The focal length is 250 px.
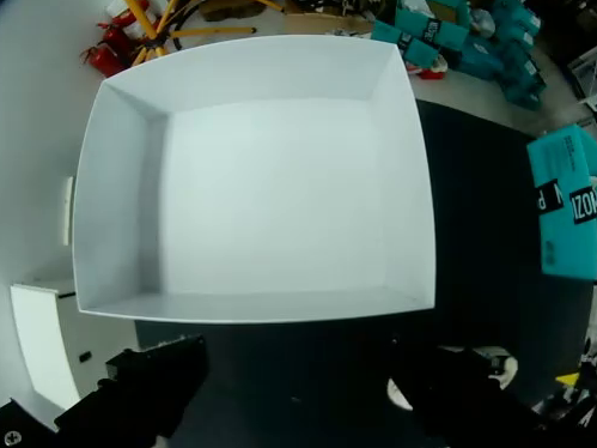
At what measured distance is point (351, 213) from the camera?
1.143ft

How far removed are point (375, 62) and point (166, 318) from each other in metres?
0.369

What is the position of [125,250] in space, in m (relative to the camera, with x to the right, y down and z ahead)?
(-0.251, 0.032, 0.303)

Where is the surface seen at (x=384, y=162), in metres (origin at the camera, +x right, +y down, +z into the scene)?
(0.115, -0.085, 0.322)

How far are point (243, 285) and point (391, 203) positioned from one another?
22.6 cm

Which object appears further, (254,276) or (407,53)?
(407,53)

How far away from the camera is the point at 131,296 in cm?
30.3

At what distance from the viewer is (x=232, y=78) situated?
0.299m

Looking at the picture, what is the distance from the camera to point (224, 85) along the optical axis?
0.313 m

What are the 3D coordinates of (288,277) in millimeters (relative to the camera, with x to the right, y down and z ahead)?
(-13, 72, 339)

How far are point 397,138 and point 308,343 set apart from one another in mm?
296

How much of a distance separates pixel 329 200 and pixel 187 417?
1.432 feet

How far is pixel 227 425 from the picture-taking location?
12.32 inches

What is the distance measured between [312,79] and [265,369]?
1.381 feet

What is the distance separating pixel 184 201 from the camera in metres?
0.348

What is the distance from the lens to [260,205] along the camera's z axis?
34.8 cm

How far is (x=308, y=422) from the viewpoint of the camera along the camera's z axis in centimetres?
31.6

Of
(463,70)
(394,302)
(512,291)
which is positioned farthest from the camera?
(463,70)

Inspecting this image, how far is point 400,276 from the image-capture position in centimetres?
28.0

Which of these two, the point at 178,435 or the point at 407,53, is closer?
the point at 178,435

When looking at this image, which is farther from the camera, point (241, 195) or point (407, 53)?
point (407, 53)

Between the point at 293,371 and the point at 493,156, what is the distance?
0.522 metres

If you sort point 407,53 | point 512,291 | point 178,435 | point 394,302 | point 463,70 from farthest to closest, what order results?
point 463,70 → point 407,53 → point 512,291 → point 178,435 → point 394,302
